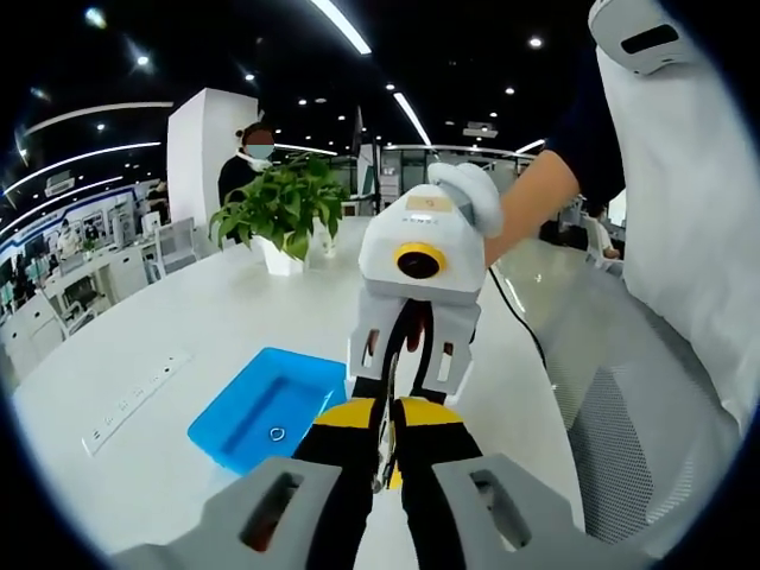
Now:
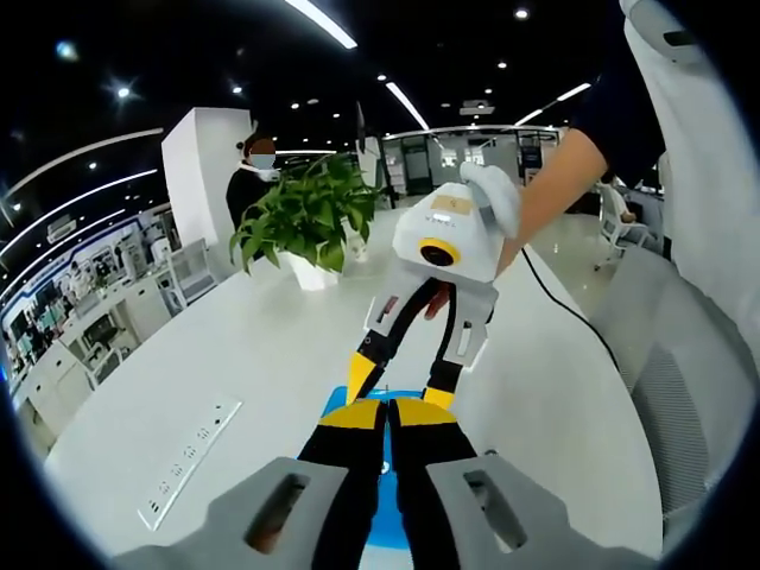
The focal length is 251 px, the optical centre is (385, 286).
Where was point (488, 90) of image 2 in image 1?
[493, 114]
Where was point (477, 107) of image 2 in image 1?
[481, 129]
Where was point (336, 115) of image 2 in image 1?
[341, 118]
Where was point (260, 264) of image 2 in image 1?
[239, 248]
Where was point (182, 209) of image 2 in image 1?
[176, 186]
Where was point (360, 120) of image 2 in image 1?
[359, 125]
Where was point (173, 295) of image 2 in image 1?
[155, 268]
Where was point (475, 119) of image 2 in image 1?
[477, 141]
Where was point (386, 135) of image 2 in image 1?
[387, 145]
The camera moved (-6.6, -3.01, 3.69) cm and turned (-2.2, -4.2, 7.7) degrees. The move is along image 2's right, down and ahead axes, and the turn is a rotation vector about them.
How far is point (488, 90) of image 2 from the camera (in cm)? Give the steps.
In image 1: (493, 114)
Lens distortion: too large to triangulate
Depth by eye ≈ 344.4 cm
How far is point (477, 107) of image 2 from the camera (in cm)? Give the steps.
In image 1: (481, 129)
Lens distortion: too large to triangulate
Depth by eye ≈ 425.0 cm
